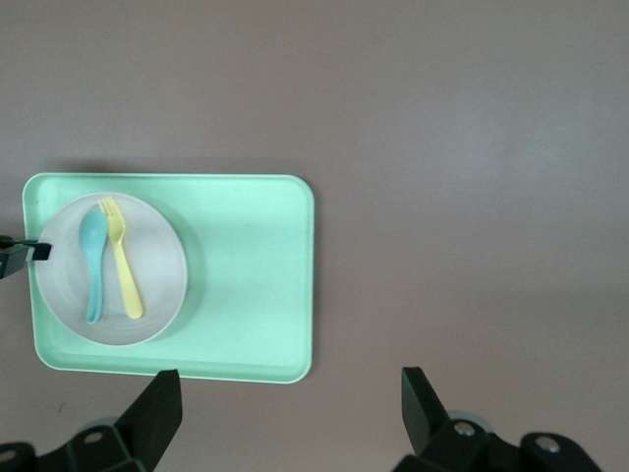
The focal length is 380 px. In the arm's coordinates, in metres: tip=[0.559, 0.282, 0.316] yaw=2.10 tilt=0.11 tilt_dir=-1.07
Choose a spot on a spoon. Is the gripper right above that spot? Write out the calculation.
Spoon: at (92, 230)
Spot straight below the gripper: (334, 257)
Gap right in the image ≈ -0.296 m
Gap up in the image ≈ 0.037 m
Image right, in the arm's axes = (cos(yaw), sin(yaw)) = (cos(2.10), sin(2.10)) = (-0.505, 0.863)
Image up, in the arm's axes = (-sin(yaw), cos(yaw)) = (-0.863, -0.505)
Move = gap right · image right + gap up · image up = -0.296 · (-0.505, 0.863) + 0.037 · (-0.863, -0.505) = (0.118, -0.274) m
Target = tip + move = (0.559, 0.282) + (0.118, -0.274) = (0.677, 0.008) m
Length of the move = √(0.118² + (-0.274)²) = 0.298 m
Lined up (within 0.02 m)? 0.298 ≥ 0.02, so no
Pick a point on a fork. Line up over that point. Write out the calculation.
Fork: at (116, 228)
Spot straight below the gripper: (334, 257)
Gap right in the image ≈ -0.273 m
Gap up in the image ≈ 0.039 m
Image right, in the arm's axes = (cos(yaw), sin(yaw)) = (cos(2.10), sin(2.10)) = (-0.505, 0.863)
Image up, in the arm's axes = (-sin(yaw), cos(yaw)) = (-0.863, -0.505)
Move = gap right · image right + gap up · image up = -0.273 · (-0.505, 0.863) + 0.039 · (-0.863, -0.505) = (0.104, -0.255) m
Target = tip + move = (0.559, 0.282) + (0.104, -0.255) = (0.663, 0.027) m
Length of the move = √(0.104² + (-0.255)²) = 0.275 m
Lined up before the move (within 0.02 m)? 0.275 ≥ 0.02, so no
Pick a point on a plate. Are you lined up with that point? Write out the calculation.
Plate: at (153, 250)
Spot straight below the gripper: (334, 257)
Gap right in the image ≈ -0.231 m
Gap up in the image ≈ 0.010 m
Image right, in the arm's axes = (cos(yaw), sin(yaw)) = (cos(2.10), sin(2.10)) = (-0.505, 0.863)
Image up, in the arm's axes = (-sin(yaw), cos(yaw)) = (-0.863, -0.505)
Move = gap right · image right + gap up · image up = -0.231 · (-0.505, 0.863) + 0.010 · (-0.863, -0.505) = (0.108, -0.204) m
Target = tip + move = (0.559, 0.282) + (0.108, -0.204) = (0.667, 0.078) m
Length of the move = √(0.108² + (-0.204)²) = 0.231 m
Lined up (within 0.02 m)? 0.231 ≥ 0.02, so no
